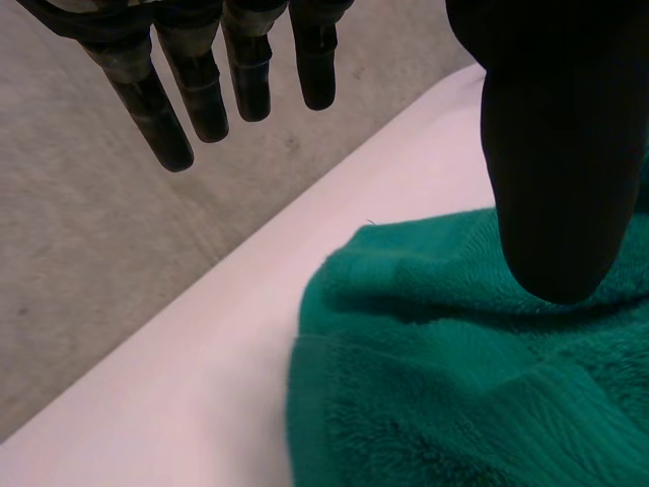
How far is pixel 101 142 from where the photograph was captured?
48.3 cm

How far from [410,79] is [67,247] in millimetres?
680

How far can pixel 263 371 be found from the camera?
0.273 m

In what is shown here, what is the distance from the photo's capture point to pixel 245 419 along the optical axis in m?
0.239

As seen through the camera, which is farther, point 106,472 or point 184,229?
point 184,229

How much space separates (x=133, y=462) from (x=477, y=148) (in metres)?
0.398

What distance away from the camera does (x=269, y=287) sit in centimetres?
39.0

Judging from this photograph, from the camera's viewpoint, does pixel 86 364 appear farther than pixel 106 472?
Yes

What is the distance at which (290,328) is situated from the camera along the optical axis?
301mm

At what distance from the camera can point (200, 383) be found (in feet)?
1.002

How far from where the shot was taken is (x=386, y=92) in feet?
2.528

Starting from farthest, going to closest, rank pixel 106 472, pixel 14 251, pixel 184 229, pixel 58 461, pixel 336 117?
pixel 336 117 → pixel 184 229 → pixel 14 251 → pixel 58 461 → pixel 106 472

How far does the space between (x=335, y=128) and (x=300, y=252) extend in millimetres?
348

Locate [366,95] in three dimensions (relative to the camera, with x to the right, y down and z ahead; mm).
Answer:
(76, -282, 740)

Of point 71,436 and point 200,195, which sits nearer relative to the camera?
point 71,436

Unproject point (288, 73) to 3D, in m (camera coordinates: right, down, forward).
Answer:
(-0.060, -0.279, 0.639)

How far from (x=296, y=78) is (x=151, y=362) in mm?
482

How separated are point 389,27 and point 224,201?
495 mm

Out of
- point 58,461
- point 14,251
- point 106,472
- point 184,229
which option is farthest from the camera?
point 184,229

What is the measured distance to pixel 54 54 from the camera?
45.4 cm

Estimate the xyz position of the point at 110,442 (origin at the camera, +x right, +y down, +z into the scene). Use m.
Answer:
(-0.165, 0.150, 0.301)

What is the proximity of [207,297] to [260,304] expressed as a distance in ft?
0.411

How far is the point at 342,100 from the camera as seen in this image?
27.78 inches
